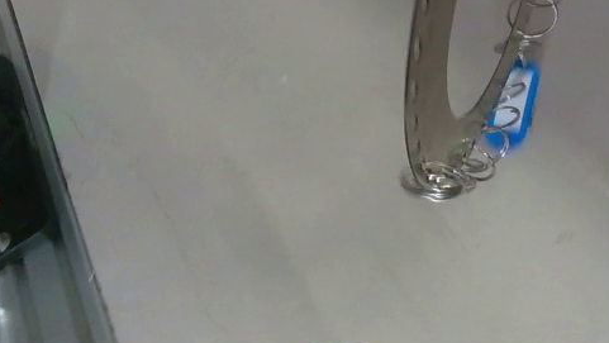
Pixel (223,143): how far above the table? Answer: Around 0 mm
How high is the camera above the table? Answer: Around 244 mm
